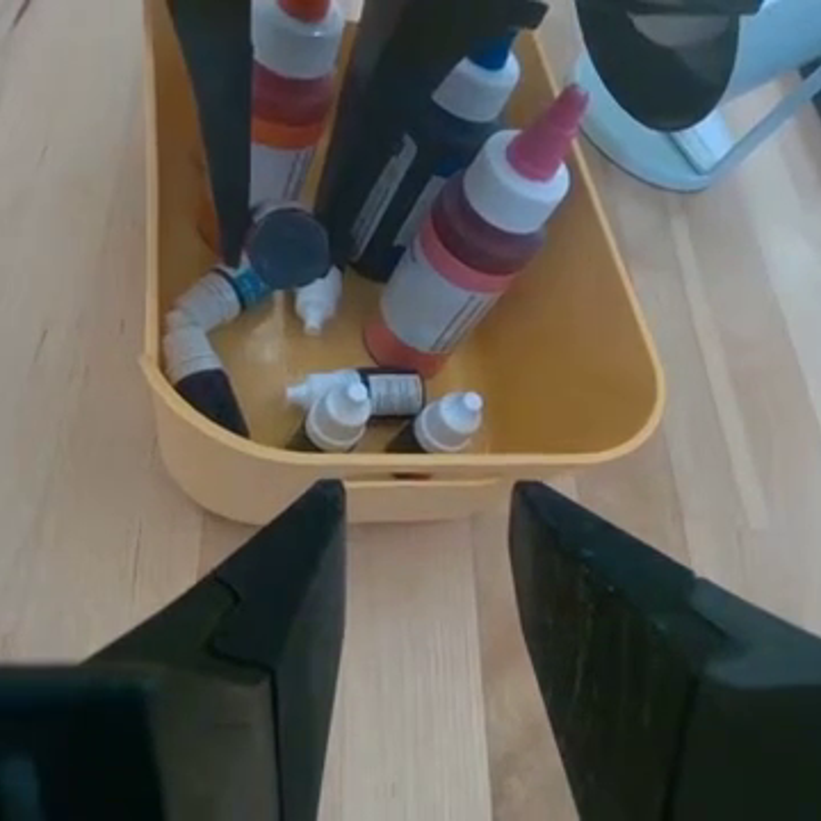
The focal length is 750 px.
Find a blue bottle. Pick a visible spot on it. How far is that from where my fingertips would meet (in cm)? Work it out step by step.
Where the fingertips would meet: at (430, 539), depth ≈ 10.9 cm
Blue bottle: at (439, 147), depth ≈ 24.2 cm
Forward = object depth - fingertip depth = 24.2 - 10.9 = 13.3 cm
Right of the fingertips ≈ 1.6 cm
Down from the fingertips ≈ -10.5 cm
Total distance = √(forward² + right² + down²) = √(13.3² + 1.6² + (-10.5)²) = 17.0 cm
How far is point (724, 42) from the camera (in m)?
0.31
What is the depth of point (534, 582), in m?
0.10
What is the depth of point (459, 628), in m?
0.24
